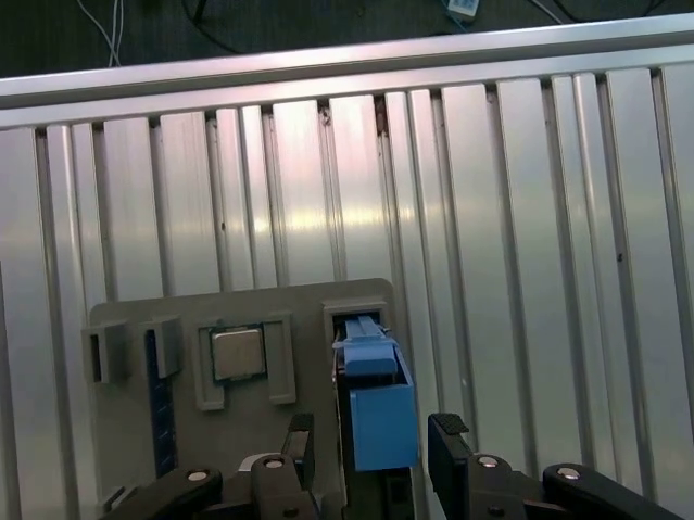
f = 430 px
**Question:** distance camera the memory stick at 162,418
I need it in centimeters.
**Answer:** around 27.1cm

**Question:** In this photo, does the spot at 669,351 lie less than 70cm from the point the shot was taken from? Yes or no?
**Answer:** yes

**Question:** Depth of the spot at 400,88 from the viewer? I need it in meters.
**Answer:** around 0.307m

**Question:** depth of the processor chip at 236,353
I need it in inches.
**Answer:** around 11.0in

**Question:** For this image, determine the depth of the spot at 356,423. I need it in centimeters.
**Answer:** around 13.7cm

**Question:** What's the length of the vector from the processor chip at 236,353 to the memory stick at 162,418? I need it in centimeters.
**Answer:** around 6.1cm

